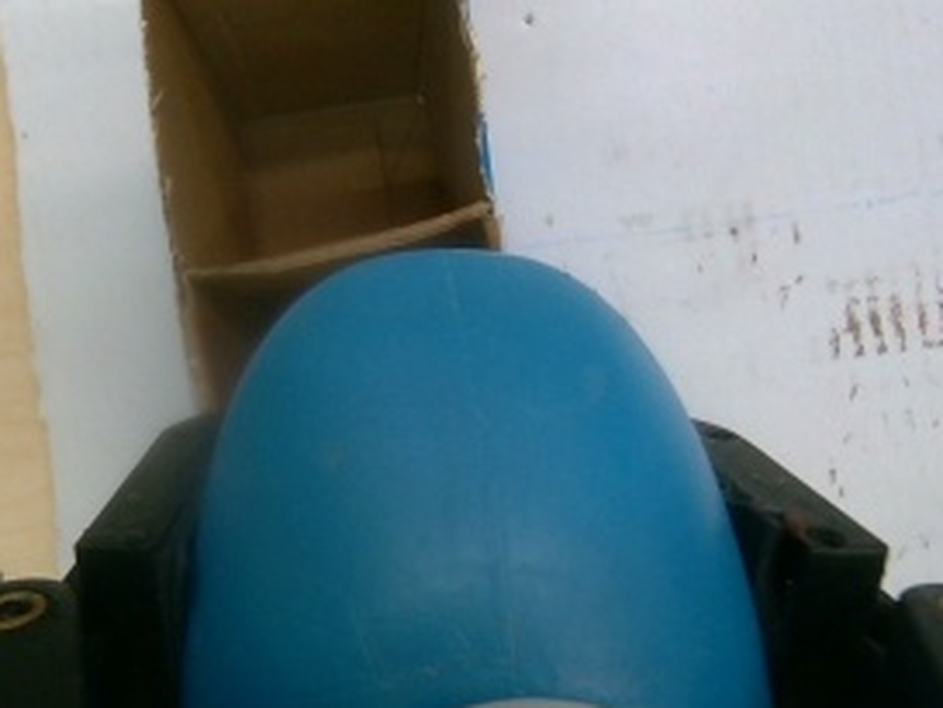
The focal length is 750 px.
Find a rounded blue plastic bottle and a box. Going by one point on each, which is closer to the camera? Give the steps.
Rounded blue plastic bottle: pixel (468, 543), depth ≈ 6.7 cm
Box: pixel (316, 108), depth ≈ 37.9 cm
Depths: 6.7 < 37.9
Closer: rounded blue plastic bottle
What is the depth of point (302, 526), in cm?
7.2
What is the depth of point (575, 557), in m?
0.067
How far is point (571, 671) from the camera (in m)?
0.062
